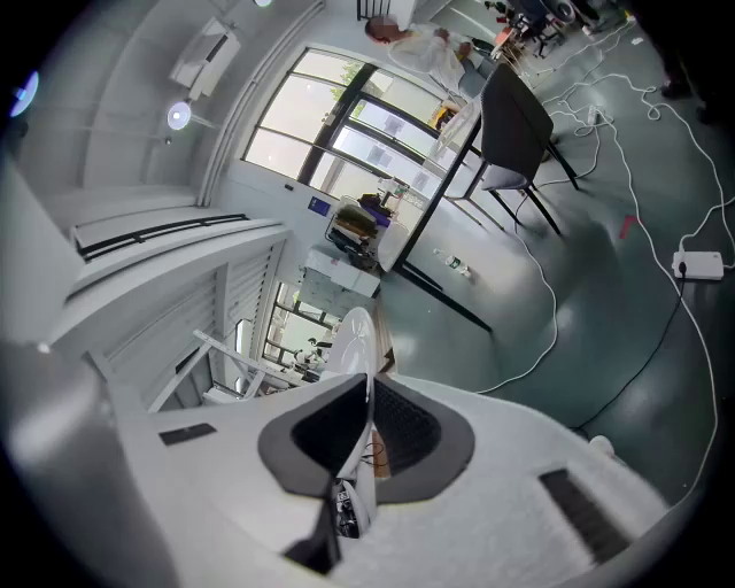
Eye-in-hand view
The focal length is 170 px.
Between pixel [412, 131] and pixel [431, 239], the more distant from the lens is pixel [412, 131].
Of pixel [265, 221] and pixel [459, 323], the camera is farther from pixel [265, 221].
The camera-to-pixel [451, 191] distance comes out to four feet.
